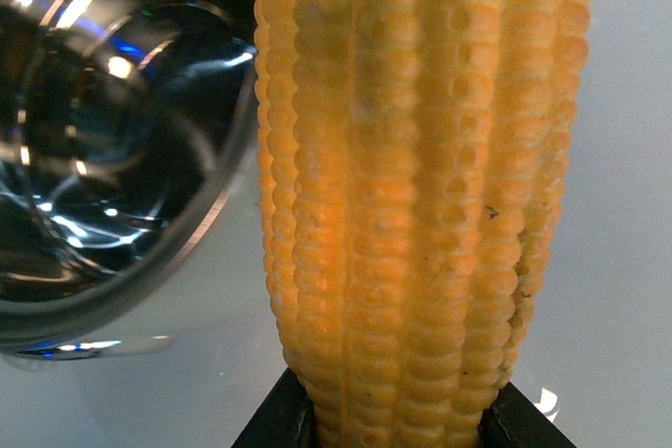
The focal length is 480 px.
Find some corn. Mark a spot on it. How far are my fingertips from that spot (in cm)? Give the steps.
Where the fingertips would meet: pixel (387, 355), depth ≈ 10.0 cm
Corn: pixel (417, 87), depth ≈ 5.7 cm
Ahead = object depth - fingertip depth = 5.7 - 10.0 = -4.3 cm
Right of the fingertips ≈ 0.0 cm
Down from the fingertips ≈ -4.2 cm
Total distance = √(ahead² + right² + down²) = √((-4.3)² + 0.0² + (-4.2)²) = 6.0 cm
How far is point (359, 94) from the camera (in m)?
0.059
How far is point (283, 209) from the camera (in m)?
0.070
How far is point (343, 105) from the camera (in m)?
0.061
